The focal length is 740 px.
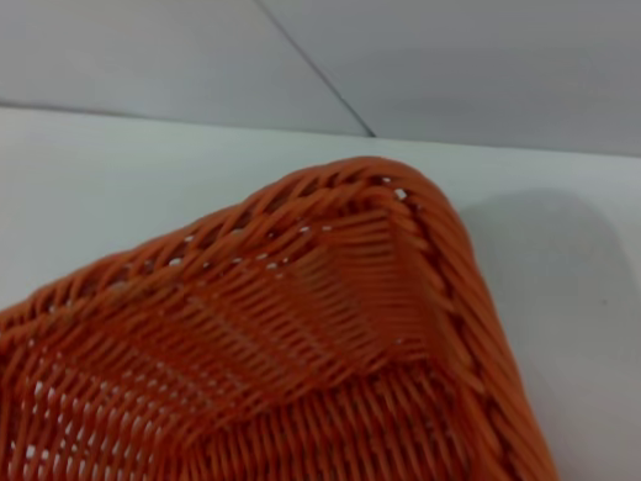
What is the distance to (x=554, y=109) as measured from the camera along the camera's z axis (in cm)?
27.1

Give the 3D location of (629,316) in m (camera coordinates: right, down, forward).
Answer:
(0.109, 0.027, 0.262)

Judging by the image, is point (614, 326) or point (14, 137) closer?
point (614, 326)

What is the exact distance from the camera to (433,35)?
0.253 metres

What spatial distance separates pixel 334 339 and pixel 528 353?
0.076 metres

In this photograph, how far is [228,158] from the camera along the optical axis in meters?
0.395

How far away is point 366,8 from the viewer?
25.2cm

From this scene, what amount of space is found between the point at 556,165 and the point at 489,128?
31 millimetres

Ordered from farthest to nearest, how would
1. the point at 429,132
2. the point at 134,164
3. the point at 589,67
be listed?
the point at 134,164 > the point at 429,132 > the point at 589,67

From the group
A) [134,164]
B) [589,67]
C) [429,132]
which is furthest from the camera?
[134,164]

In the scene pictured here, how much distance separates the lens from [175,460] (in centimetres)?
32.6

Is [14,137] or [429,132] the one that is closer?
[429,132]

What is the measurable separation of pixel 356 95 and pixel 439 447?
14.6cm

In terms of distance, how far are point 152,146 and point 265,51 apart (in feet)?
0.479

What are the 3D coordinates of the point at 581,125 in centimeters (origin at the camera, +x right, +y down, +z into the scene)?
(9.6, -4.2, 27.4)

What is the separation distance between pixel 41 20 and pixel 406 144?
18.2cm

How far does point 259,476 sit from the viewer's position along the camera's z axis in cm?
30.5

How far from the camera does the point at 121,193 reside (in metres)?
0.428

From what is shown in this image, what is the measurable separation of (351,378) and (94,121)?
259mm

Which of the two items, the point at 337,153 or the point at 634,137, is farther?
the point at 337,153

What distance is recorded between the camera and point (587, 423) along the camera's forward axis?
0.253 meters

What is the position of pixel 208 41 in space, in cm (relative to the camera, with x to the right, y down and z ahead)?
(-4.7, -8.3, 31.9)

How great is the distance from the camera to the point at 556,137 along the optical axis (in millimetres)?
289
